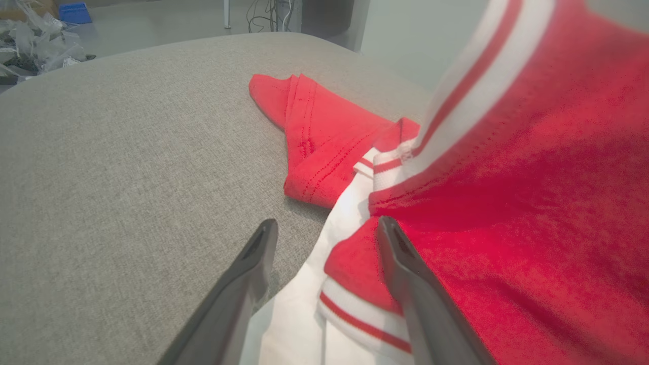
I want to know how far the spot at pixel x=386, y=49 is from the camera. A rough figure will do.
Roughly 63 centimetres.
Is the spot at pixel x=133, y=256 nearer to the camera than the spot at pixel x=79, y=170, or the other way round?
It looks like the spot at pixel x=133, y=256 is nearer.
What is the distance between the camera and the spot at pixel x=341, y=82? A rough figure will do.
The spot at pixel x=341, y=82 sits about 31 centimetres away.
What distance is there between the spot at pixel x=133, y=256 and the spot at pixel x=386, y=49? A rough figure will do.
I'd say 68 centimetres.
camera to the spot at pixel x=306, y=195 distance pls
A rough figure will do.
Roughly 15 centimetres.
